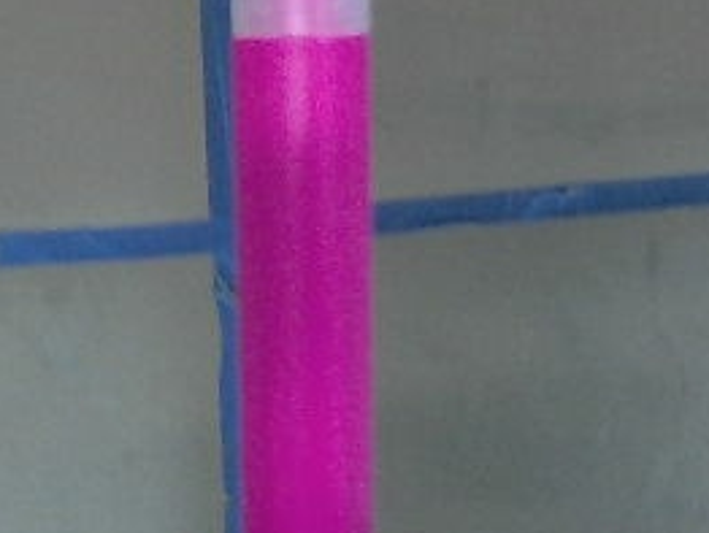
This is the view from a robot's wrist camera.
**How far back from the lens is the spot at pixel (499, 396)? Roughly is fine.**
379 mm

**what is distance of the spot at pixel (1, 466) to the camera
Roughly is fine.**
354 mm

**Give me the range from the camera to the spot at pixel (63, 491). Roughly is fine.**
363 mm

